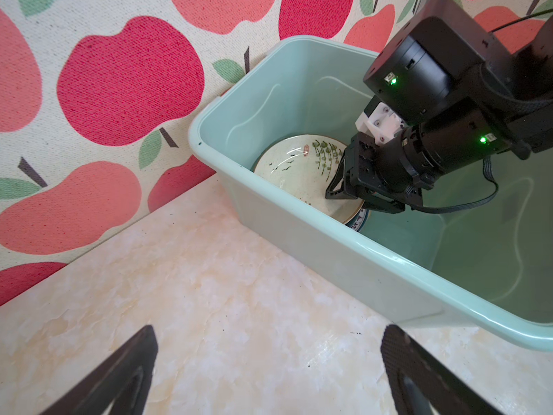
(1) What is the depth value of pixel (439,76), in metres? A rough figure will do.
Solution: 0.16
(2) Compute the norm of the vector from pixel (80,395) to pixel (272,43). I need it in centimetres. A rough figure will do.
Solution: 47
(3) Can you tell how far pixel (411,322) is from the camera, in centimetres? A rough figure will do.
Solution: 29
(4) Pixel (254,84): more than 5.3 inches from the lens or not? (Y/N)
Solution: Y.
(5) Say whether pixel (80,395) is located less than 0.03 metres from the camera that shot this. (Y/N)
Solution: N.
